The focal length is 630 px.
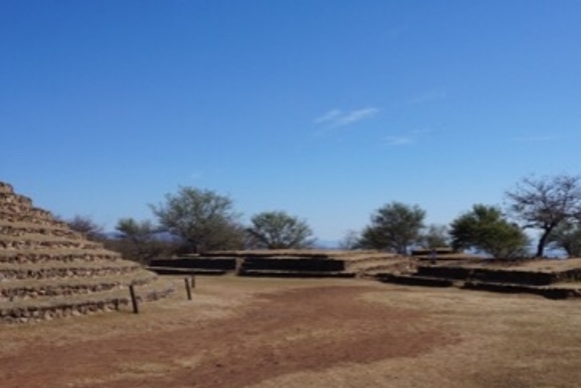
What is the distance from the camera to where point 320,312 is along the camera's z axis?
1843 cm

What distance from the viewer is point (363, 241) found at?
6477cm

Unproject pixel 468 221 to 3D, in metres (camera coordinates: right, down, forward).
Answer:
(15.14, 2.34, 51.84)

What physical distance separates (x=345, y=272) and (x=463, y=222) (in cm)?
1998

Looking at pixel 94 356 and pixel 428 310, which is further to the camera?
pixel 428 310

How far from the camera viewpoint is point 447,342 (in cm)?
1240

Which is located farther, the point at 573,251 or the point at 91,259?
the point at 573,251

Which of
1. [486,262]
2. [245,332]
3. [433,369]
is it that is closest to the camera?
[433,369]

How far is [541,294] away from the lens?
73.6 ft

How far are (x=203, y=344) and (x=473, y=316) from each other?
744 cm

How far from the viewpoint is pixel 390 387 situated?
28.6 ft

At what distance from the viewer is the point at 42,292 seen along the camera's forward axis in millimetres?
17633

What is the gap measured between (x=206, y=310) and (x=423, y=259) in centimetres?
2615

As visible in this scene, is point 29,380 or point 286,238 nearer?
point 29,380

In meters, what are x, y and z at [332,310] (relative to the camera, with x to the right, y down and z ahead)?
(1.30, 3.50, 18.80)

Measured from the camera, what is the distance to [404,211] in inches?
2432

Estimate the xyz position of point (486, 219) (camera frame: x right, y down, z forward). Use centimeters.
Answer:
(1636, 217, 5085)

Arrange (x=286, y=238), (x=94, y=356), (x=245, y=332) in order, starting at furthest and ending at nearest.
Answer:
(x=286, y=238) → (x=245, y=332) → (x=94, y=356)

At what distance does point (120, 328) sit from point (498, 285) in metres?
16.1

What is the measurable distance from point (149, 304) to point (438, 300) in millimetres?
9359

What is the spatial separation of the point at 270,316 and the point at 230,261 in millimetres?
23990

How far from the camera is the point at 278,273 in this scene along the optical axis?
37.7 m

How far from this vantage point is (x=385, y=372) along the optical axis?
9.72 m
